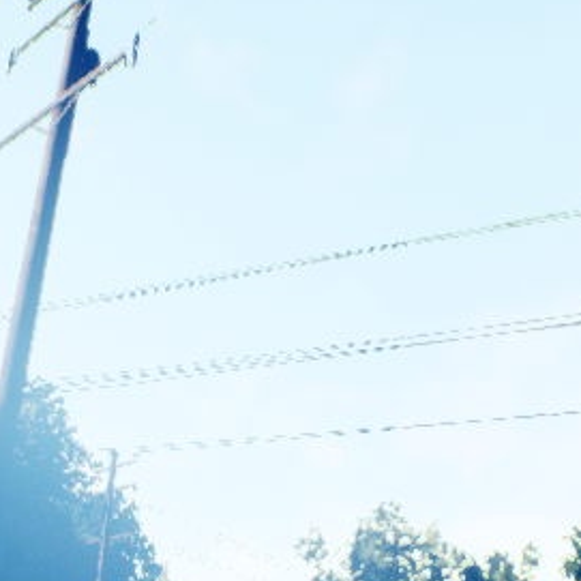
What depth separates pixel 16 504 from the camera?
55.2 meters

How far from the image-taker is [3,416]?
5.18m

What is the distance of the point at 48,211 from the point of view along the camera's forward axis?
6.52 m

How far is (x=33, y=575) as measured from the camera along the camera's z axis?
5845 cm

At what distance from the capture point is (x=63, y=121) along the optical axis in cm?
722

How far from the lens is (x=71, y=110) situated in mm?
7420
